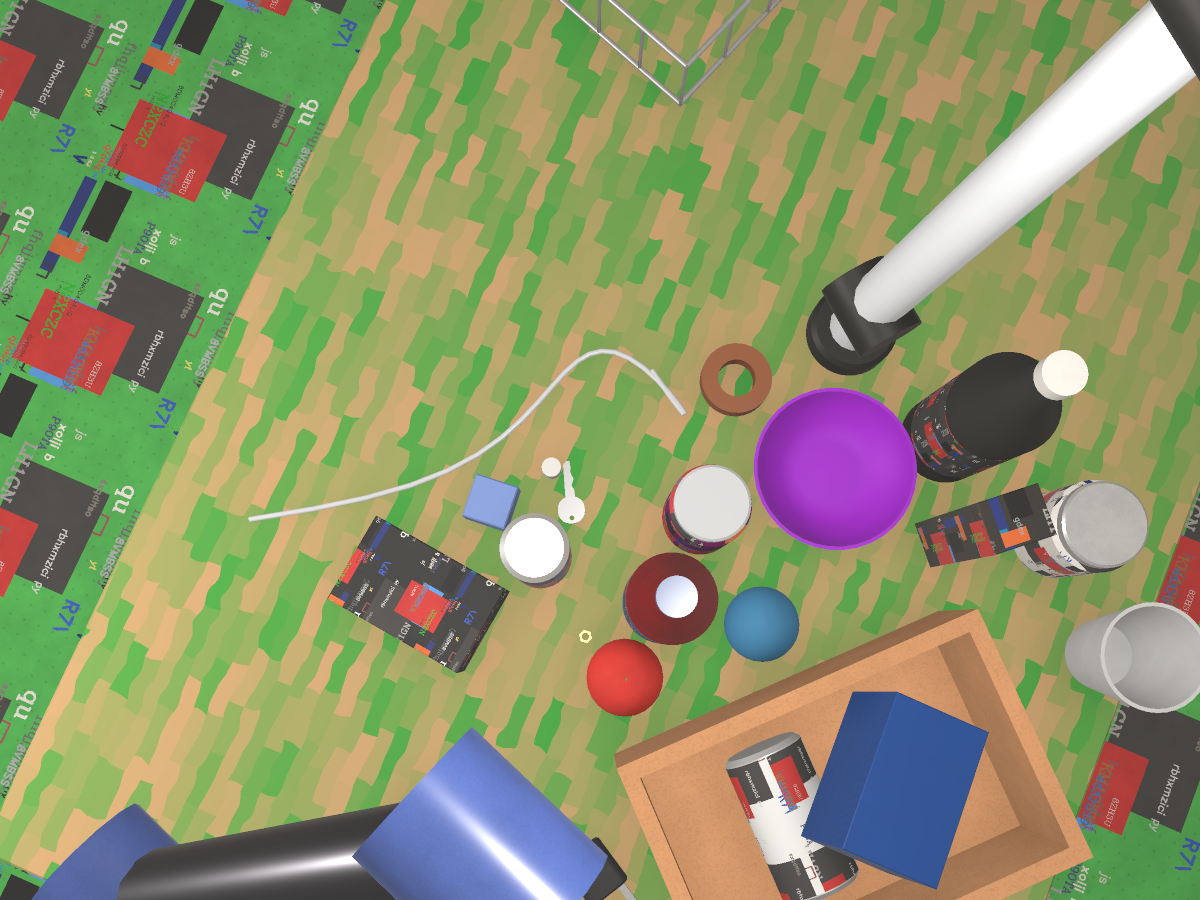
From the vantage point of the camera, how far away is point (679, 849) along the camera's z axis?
111.8 centimetres

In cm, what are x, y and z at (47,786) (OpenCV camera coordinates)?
(-46.0, 28.0, 112.5)

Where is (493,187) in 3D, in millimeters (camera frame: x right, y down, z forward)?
(-94, -232, 1196)

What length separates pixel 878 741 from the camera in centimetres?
98.9

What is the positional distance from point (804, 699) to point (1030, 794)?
200mm

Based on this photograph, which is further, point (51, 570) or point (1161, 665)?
point (51, 570)

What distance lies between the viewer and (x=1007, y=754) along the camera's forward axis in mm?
1069

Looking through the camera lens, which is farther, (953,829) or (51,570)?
(51,570)

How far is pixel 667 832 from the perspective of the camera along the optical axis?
112.0 cm

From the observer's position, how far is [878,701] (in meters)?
1.022

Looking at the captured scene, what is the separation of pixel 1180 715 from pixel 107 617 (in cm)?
139.7

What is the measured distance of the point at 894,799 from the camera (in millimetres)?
980

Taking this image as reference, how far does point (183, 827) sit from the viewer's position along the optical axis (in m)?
1.121

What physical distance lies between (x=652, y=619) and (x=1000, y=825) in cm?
37.0

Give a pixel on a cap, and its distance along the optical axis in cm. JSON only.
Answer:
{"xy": [551, 468], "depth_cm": 114.5}

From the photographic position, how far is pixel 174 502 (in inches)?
45.54

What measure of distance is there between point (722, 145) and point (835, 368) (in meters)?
0.226

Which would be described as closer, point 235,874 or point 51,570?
point 235,874
